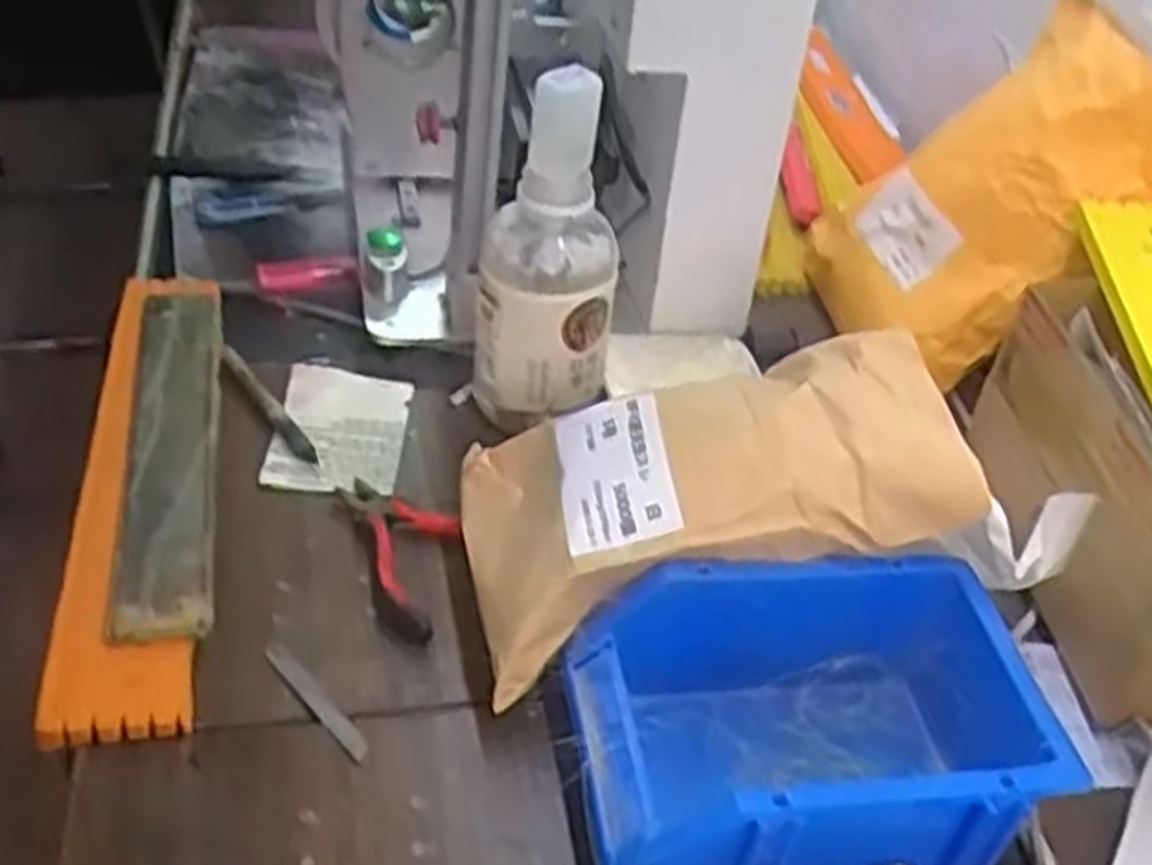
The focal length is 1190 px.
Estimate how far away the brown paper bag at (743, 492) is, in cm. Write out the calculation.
Opposite edges: (473, 587), (944, 398)
True size ≈ 22.8 cm
Size in the image = √((944 - 473)² + (587 - 398)²) = 508 px
Distance from the camera = focal length · true size / size in the image = 1190 · 22.8 / 508 = 53.4 cm
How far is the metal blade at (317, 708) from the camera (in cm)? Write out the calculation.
Opposite edges: (267, 645), (365, 757)
True size ≈ 6.6 cm
Size in the image = √((365 - 267)² + (757 - 645)²) = 149 px
Distance from the camera = focal length · true size / size in the image = 1190 · 6.6 / 149 = 52.7 cm
